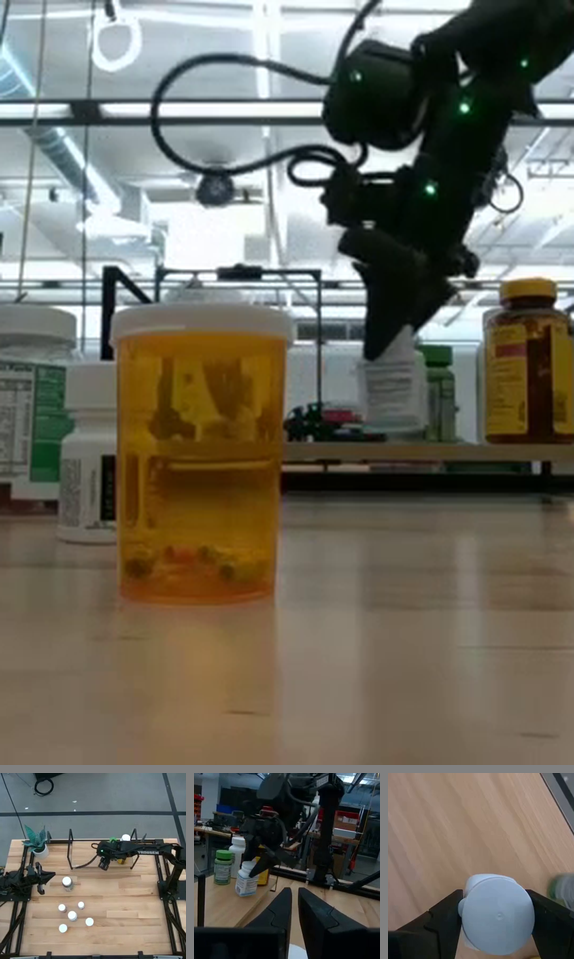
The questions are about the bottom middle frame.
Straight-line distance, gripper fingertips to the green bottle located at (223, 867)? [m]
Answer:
0.404 m.
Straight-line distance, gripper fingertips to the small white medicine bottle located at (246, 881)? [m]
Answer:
0.337 m.
